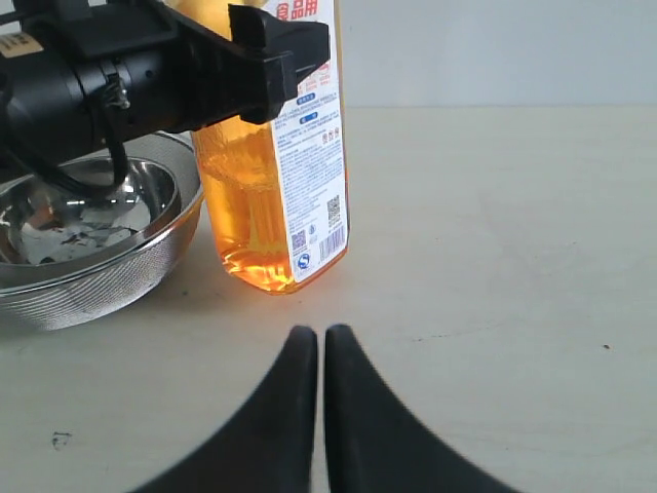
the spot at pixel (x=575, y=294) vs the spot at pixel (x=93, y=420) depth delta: 7.3 centimeters
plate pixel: no plate in view
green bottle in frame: no
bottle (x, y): (x=272, y=205)
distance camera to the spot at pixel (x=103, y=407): 29.3 centimeters
